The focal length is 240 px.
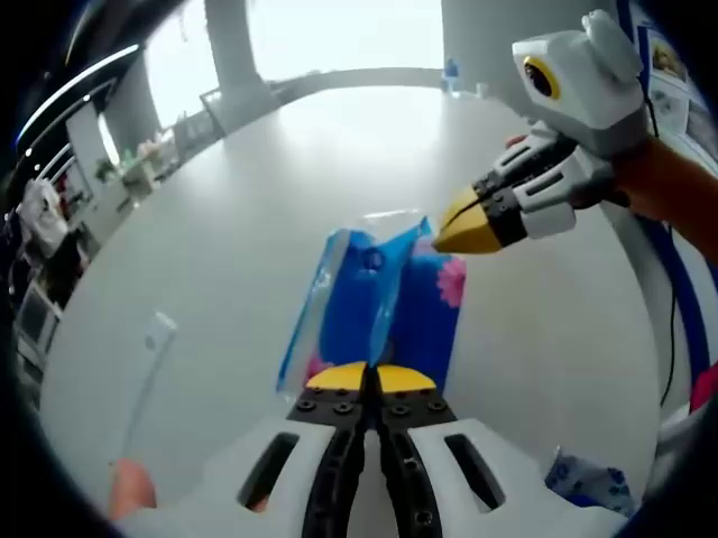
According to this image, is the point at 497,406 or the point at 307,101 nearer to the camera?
the point at 497,406

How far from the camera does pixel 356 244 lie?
169 mm

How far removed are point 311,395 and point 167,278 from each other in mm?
306

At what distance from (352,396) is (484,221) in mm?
115

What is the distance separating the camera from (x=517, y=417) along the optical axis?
0.121m

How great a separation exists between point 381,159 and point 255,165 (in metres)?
0.279

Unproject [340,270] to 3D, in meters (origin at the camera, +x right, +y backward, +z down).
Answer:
(-0.020, -0.164, 0.005)

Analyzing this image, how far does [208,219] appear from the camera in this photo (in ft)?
1.062

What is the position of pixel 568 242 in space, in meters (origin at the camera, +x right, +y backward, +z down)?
(0.260, -0.229, -0.027)

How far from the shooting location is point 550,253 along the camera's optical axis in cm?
22.0

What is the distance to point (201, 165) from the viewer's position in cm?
55.3

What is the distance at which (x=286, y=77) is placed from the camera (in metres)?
1.652

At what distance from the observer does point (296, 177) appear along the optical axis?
37.4cm

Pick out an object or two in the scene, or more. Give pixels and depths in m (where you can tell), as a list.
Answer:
- white table (257,213): 0.313 m
- thin white strip (150,349)

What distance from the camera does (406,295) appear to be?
0.150m

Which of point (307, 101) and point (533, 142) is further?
point (307, 101)

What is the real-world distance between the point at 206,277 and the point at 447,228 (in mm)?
264
